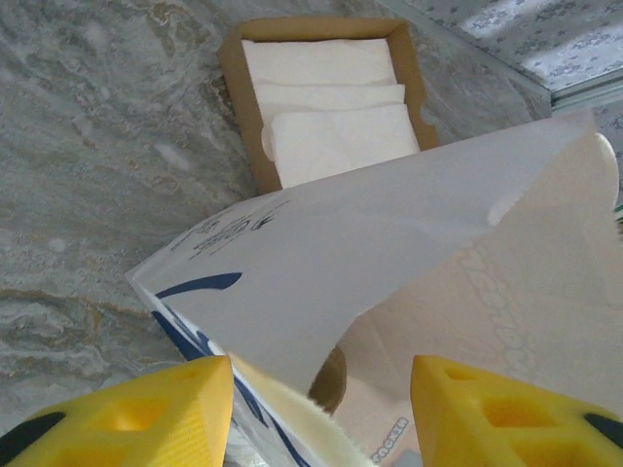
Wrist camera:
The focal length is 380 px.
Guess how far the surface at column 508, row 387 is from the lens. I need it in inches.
Around 2.8 inches

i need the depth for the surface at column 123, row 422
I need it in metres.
Around 0.070 metres

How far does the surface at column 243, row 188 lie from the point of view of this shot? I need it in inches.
Around 14.6 inches

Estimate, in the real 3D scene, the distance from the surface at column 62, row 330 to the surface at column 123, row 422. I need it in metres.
Around 0.267 metres

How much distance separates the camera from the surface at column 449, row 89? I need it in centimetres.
Around 55.5 centimetres

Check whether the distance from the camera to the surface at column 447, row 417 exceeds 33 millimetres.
Yes

